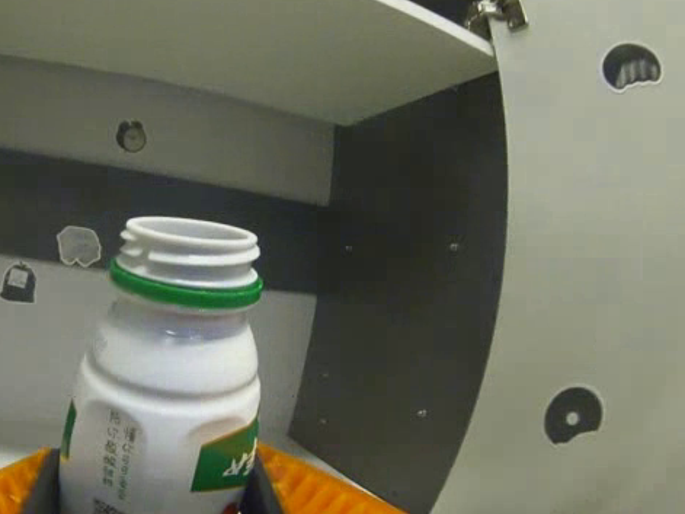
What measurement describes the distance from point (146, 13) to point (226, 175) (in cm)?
22.8

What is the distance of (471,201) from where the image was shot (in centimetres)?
38.5

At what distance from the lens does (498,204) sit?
35.8 cm

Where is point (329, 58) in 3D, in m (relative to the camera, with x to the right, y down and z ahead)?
(0.001, -0.195, 0.382)

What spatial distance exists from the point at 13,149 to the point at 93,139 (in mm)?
85

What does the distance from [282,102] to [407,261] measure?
0.240 metres

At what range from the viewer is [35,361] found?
382 mm

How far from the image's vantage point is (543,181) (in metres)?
0.317

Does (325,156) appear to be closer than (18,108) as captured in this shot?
No

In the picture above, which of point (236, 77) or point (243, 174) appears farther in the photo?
point (243, 174)

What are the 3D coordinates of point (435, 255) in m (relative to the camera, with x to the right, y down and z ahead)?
(0.085, -0.001, 0.414)

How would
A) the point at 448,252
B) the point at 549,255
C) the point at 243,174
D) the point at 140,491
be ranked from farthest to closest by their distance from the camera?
the point at 243,174 → the point at 448,252 → the point at 549,255 → the point at 140,491

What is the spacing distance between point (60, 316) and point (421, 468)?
0.383 meters

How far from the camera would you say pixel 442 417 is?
1.206ft

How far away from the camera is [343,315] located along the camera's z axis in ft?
1.698

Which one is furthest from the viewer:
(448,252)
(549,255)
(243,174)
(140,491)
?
(243,174)

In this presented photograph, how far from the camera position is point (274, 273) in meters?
0.530

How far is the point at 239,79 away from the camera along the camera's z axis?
0.436 m

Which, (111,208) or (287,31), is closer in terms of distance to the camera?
(287,31)

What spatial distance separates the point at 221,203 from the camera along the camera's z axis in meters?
0.489

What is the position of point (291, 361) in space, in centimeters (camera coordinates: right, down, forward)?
(-5.6, 14.4, 55.7)

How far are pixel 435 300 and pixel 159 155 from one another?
0.321 metres

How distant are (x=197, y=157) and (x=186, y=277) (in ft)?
1.387
